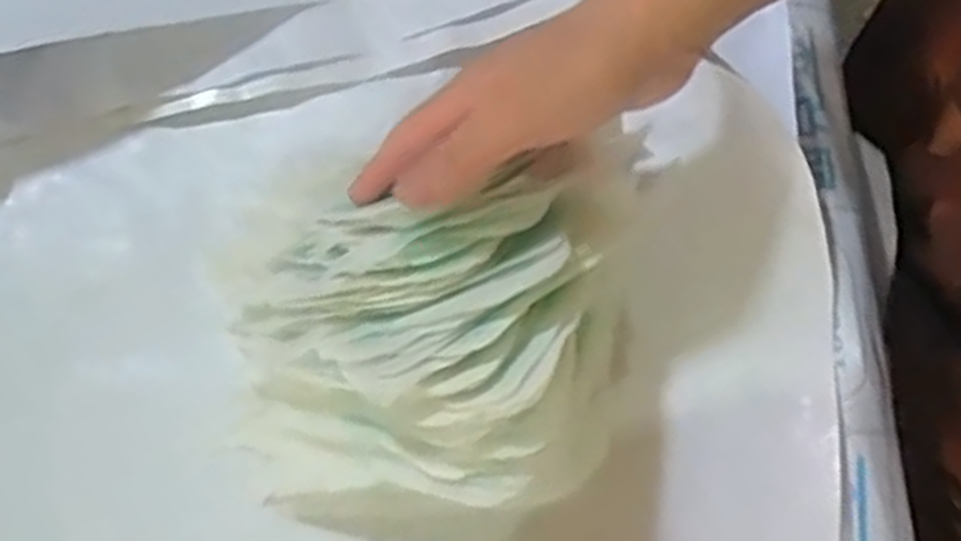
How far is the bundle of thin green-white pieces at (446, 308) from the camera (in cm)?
45.5
